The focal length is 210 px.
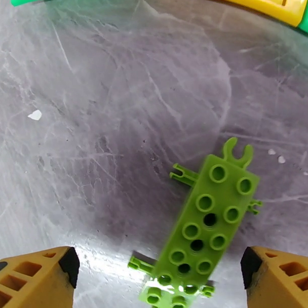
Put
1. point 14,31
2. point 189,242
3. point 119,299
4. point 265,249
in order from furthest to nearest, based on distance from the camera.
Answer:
point 14,31
point 119,299
point 189,242
point 265,249

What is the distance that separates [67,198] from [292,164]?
0.505ft

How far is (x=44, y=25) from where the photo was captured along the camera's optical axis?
0.475 ft

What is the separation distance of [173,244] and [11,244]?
0.140 metres

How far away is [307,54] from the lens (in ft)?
0.398

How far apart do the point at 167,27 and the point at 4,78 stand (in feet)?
0.490

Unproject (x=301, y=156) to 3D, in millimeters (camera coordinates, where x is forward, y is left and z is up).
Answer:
(119, -101, -2)

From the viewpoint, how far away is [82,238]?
130 millimetres

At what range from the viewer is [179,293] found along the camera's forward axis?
3.98 inches

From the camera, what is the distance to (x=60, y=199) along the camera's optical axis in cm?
13.3

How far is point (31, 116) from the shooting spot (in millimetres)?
139

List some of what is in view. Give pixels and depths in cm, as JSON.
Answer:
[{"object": "green lego", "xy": [208, 212], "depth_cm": 9.8}]

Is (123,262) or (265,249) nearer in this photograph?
(265,249)

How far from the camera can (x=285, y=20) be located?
0.318 ft

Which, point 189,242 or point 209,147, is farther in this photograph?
point 209,147

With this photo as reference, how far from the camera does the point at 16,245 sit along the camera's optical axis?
0.136 metres

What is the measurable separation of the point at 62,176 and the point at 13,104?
0.079m

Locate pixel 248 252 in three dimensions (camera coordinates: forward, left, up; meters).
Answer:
(0.084, -0.044, -0.046)
